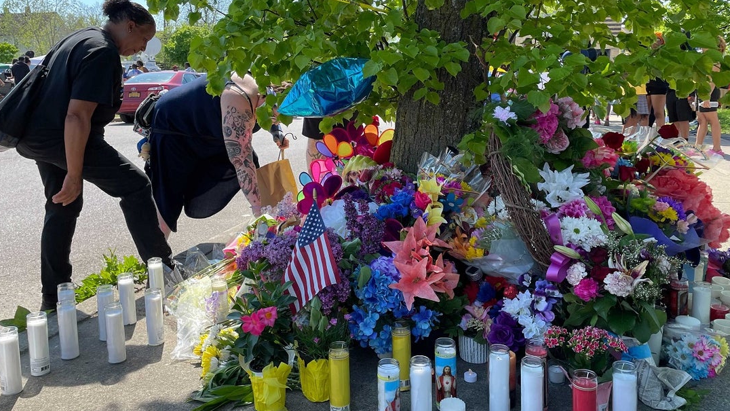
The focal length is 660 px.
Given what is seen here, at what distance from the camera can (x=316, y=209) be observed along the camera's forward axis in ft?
9.58

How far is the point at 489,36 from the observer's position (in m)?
3.55

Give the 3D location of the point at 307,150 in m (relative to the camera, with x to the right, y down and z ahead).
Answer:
(-0.54, -0.52, 6.29)

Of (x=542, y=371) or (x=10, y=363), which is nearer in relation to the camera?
(x=542, y=371)

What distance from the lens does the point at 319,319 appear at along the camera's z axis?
8.93 feet

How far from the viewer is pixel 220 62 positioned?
3.16m

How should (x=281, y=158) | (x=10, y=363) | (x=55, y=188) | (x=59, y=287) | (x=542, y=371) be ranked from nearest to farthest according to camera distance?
(x=542, y=371), (x=10, y=363), (x=59, y=287), (x=55, y=188), (x=281, y=158)

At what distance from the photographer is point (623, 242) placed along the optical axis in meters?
2.67

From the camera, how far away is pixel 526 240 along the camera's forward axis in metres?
2.85

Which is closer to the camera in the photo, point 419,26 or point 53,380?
point 53,380

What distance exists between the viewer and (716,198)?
21.9 ft

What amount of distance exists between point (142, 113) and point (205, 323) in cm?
221

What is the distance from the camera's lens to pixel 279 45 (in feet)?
9.97

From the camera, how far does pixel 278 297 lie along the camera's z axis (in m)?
2.75

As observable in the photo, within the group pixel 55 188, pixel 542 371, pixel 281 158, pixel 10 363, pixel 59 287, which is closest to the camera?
pixel 542 371

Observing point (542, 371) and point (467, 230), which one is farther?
point (467, 230)

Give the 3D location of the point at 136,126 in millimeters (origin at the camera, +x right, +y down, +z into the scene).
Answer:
(-1679, -578, 4876)

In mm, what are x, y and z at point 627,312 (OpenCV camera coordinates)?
(1036, 420, 2602)

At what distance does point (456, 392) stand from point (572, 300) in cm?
60

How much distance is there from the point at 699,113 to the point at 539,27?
7.69m

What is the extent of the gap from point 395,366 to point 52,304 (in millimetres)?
2453

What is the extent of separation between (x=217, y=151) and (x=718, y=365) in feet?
11.1

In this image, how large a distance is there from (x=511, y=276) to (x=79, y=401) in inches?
75.1
